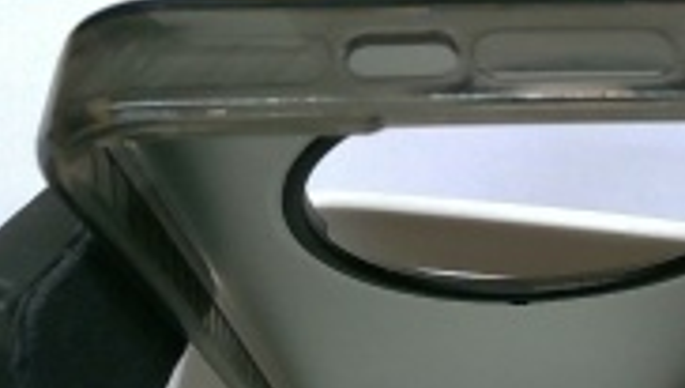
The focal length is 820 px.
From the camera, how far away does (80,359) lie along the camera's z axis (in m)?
0.08

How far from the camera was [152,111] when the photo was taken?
5.6 cm

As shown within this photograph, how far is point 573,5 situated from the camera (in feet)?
0.17

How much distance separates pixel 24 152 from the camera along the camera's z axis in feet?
0.85

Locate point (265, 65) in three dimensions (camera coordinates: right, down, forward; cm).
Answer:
(-0.5, -0.9, 5.5)

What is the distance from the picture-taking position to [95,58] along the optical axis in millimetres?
57

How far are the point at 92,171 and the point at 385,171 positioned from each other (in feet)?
0.61

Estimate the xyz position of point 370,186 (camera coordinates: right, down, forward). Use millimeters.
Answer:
(9, -3, 244)

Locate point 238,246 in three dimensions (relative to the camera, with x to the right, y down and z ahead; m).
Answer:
(-0.009, 0.005, 0.078)

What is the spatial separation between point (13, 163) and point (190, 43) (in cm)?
21.8

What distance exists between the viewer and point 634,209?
0.762 ft

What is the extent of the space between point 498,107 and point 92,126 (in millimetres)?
27

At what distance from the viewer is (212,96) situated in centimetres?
5.5

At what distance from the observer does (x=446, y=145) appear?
248mm

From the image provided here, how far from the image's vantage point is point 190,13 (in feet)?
0.19
